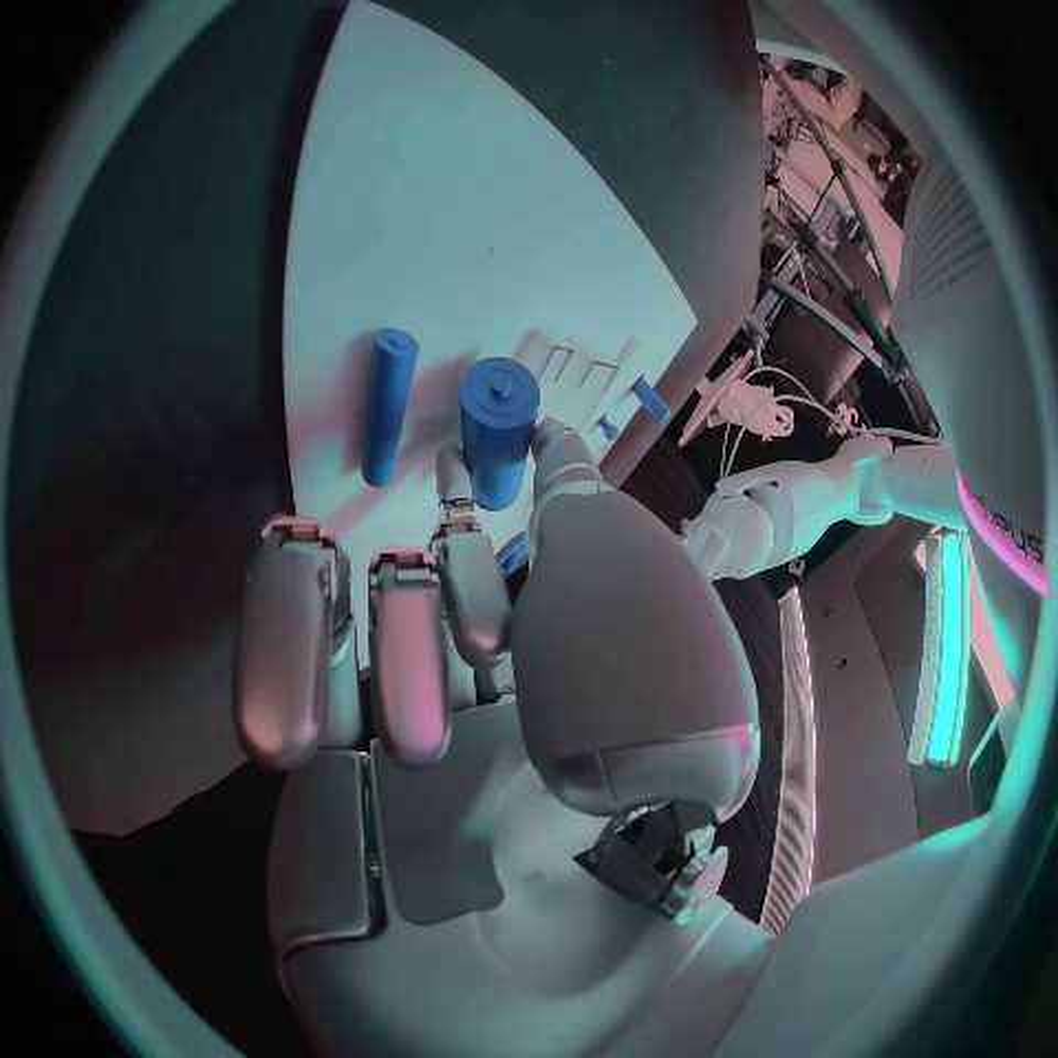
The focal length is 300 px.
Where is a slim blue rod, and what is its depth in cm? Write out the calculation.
Location: (386, 404)
Endpoints: (376, 486), (398, 331)
Apparent size = √((398 − 376)² + (486 − 331)²) = 157 px
True size ≈ 4.9 cm
Depth = focal length × true size / apparent size = 300 × 4.9 / 157 = 9.4 cm
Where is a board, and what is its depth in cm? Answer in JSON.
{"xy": [441, 201], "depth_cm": 6.4}
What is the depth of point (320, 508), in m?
0.111
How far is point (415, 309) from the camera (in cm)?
8.5
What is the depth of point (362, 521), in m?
0.139
